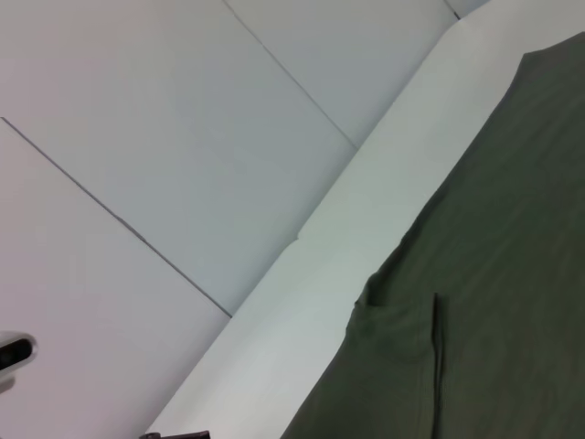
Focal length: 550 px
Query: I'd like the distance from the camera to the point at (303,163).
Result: 97.7 cm.
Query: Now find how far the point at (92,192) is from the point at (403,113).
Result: 51.3 cm.
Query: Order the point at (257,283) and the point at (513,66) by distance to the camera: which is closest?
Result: The point at (513,66).
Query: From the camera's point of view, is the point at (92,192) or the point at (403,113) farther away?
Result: The point at (403,113).
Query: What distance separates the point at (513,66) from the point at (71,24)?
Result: 61.8 cm.
